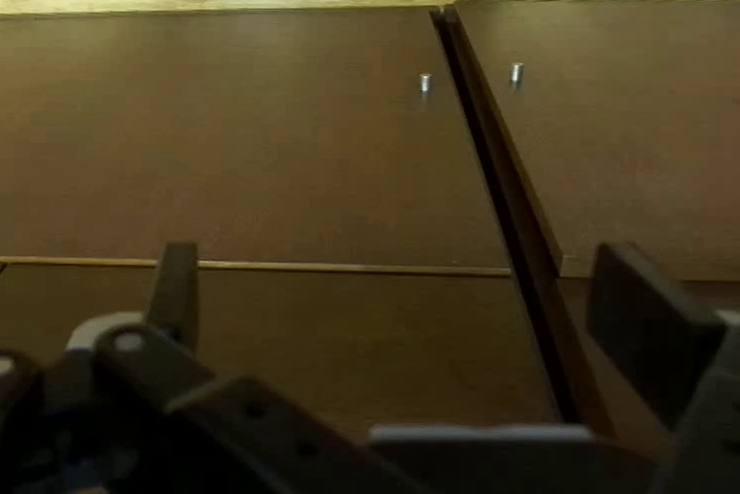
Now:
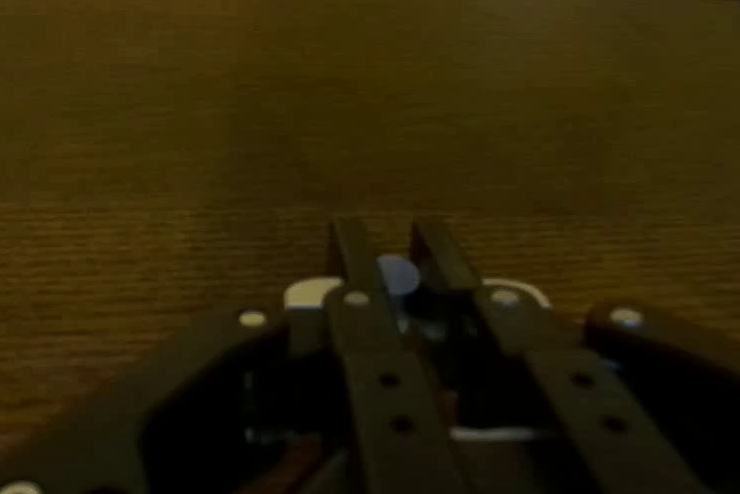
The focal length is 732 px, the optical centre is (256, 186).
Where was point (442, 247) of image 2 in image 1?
on the gripper
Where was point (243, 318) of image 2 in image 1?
on the gripper
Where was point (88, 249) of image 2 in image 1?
hidden
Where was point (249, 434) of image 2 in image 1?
on the gripper
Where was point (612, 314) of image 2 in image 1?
on the gripper
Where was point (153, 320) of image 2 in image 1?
hidden
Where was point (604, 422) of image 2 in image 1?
on the gripper
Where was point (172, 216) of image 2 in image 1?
hidden
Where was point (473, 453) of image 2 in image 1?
on the gripper
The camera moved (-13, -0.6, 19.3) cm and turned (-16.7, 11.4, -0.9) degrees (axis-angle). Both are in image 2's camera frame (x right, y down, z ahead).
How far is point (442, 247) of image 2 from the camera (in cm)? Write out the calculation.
Same point in image 1: it moves with the camera, so can't triangulate
Depth ~ 15.2 cm
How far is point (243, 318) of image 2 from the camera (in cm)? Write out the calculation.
Same point in image 1: it moves with the camera, so can't triangulate
Depth ~ 12.0 cm
